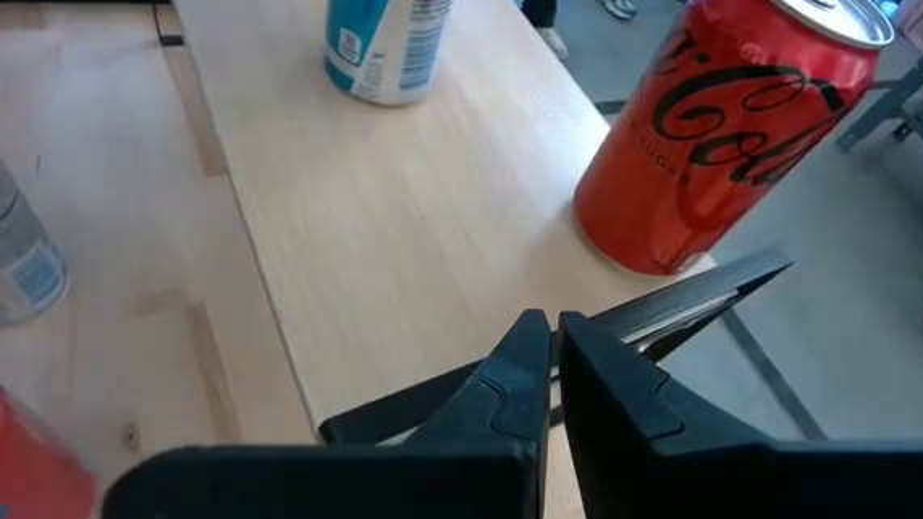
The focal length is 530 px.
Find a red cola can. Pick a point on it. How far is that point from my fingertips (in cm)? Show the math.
Where the fingertips would meet: at (565, 336), depth ≈ 10.9 cm
Red cola can: at (755, 80), depth ≈ 15.9 cm
Forward = object depth - fingertip depth = 15.9 - 10.9 = 5.0 cm
Right of the fingertips ≈ 6.3 cm
Down from the fingertips ≈ -6.9 cm
Total distance = √(forward² + right² + down²) = √(5.0² + 6.3² + (-6.9)²) = 10.6 cm
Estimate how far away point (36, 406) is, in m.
0.26
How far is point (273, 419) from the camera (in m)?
0.29
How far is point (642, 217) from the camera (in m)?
0.21
